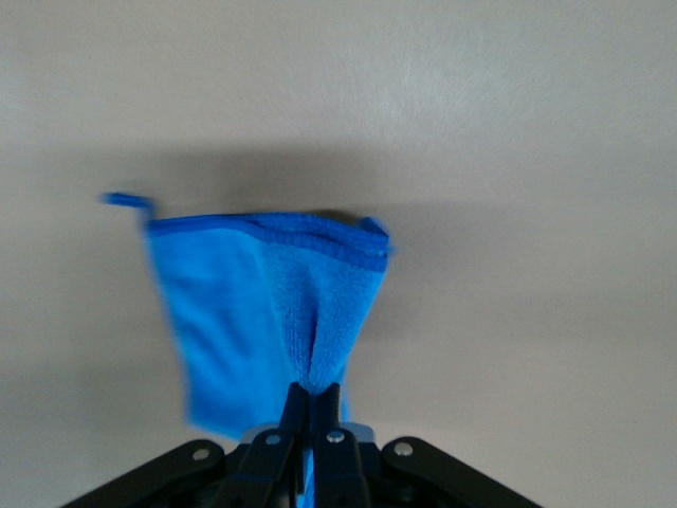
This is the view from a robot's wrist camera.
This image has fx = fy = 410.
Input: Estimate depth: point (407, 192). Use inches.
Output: 9.1 in
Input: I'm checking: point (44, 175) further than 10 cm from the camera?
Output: Yes
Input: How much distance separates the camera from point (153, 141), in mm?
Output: 223 mm
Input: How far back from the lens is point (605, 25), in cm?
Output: 20.6 cm
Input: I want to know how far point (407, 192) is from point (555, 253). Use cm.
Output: 9.6 cm
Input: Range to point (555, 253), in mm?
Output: 240 mm
